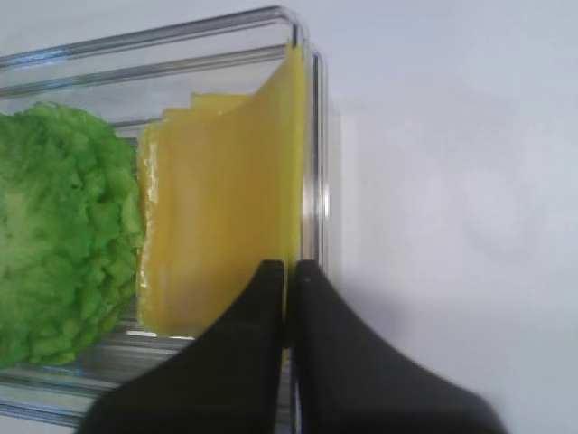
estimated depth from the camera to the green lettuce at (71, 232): 19.7 cm.
